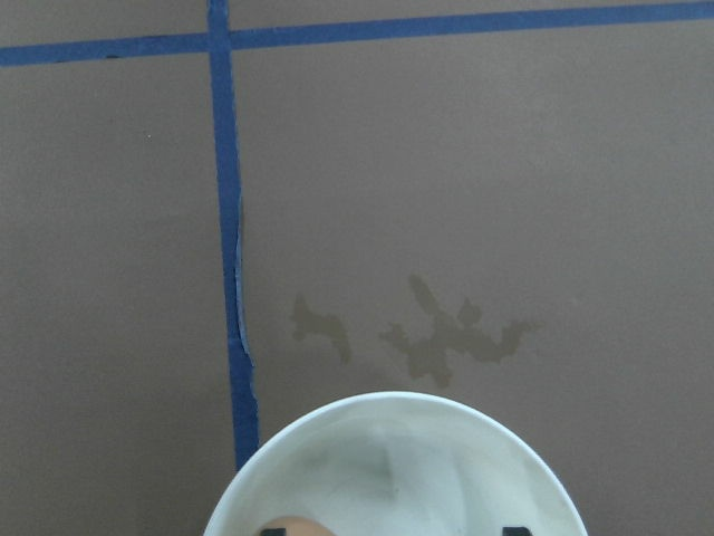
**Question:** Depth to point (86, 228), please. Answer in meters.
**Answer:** ~0.215 m

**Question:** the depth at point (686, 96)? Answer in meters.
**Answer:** ~0.244 m

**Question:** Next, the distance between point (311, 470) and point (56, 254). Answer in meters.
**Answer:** ~0.135 m

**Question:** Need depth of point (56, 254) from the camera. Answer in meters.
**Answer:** ~0.212 m

